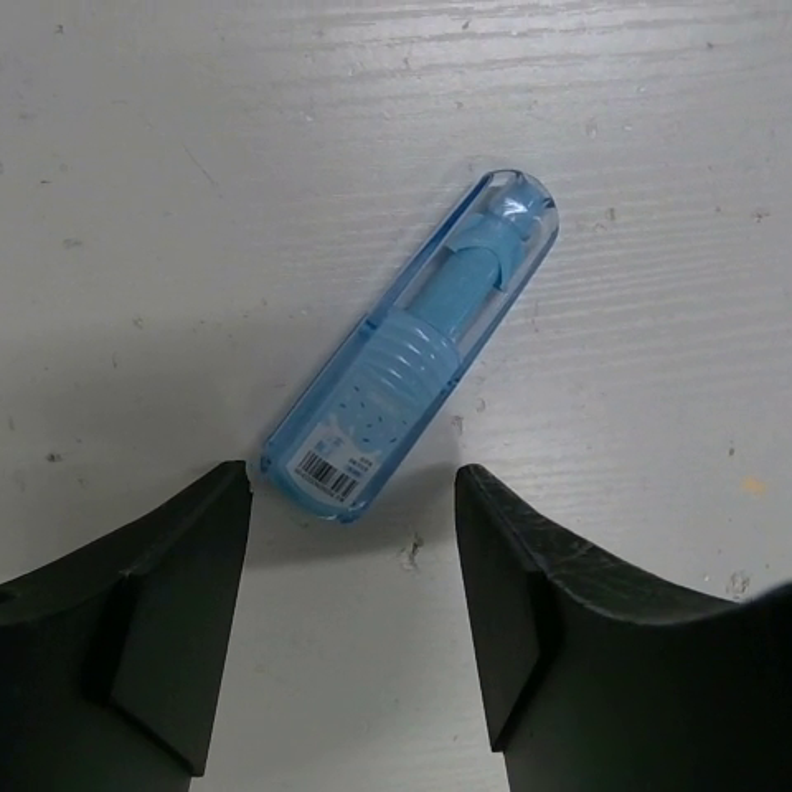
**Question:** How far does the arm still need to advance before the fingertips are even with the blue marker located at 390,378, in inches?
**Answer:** 0.3 in.

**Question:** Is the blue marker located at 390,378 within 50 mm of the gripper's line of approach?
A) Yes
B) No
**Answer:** A) Yes

